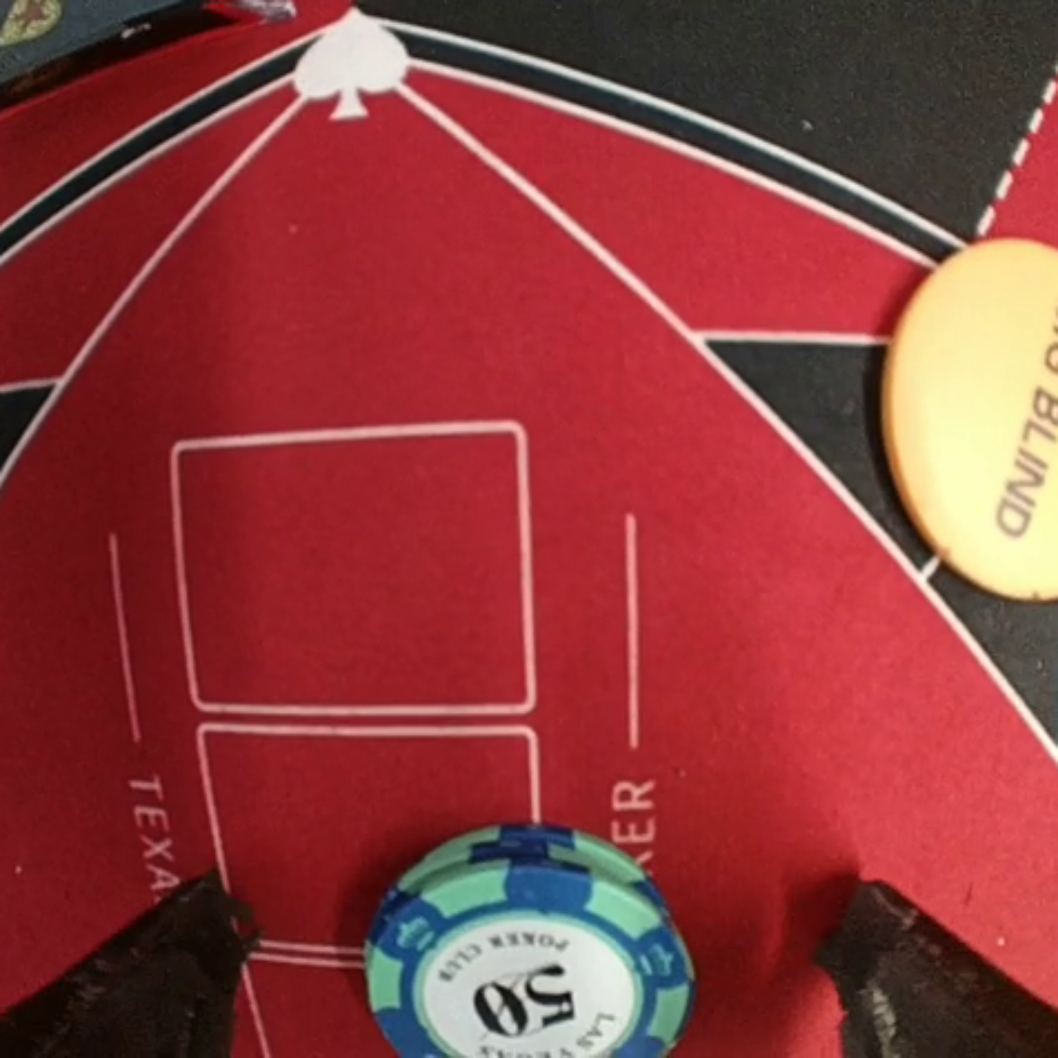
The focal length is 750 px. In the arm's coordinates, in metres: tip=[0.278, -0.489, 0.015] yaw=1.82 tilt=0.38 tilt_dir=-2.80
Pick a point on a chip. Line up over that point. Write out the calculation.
Chip: at (516, 956)
Spot straight below the gripper: (537, 935)
Offset right in the picture ≈ -0.003 m
Offset up in the picture ≈ 0.005 m, after correcting for the viewing angle (in raw pixels, the point is below the landing spot)
Picture right, in the arm's axes = (cos(yaw), sin(yaw)) = (cos(1.82), sin(1.82)) = (-0.247, 0.969)
Picture up, in the arm's axes = (-sin(yaw), cos(yaw)) = (-0.969, -0.247)
Move = offset right · picture right + offset up · picture up = -0.003 · (-0.247, 0.969) + 0.005 · (-0.969, -0.247) = (-0.004, -0.004) m
Goal = tip + move = (0.278, -0.489) + (-0.004, -0.004) = (0.274, -0.493) m
Length of the move = √((-0.004)² + (-0.004)²) = 0.006 m
Lined up already (within 0.02 m)? 0.006 < 0.02, so yes
